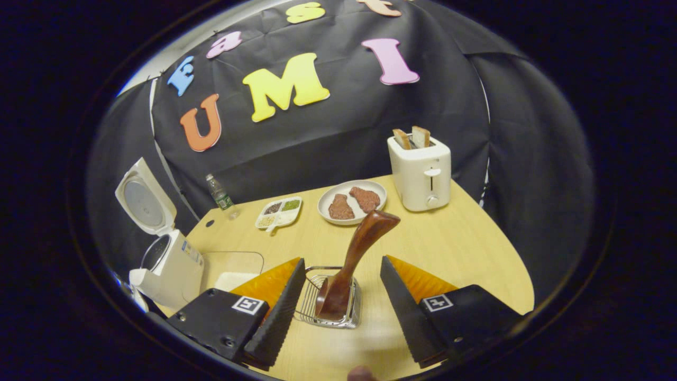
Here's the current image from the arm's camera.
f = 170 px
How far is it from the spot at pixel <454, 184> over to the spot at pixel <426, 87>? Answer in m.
0.469
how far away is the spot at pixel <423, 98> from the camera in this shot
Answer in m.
0.521
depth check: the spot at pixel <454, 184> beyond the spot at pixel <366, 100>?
no
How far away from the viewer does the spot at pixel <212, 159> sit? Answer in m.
0.665
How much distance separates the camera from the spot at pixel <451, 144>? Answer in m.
0.606
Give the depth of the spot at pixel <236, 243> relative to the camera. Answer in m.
0.449
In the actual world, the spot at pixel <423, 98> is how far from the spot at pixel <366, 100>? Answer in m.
0.241
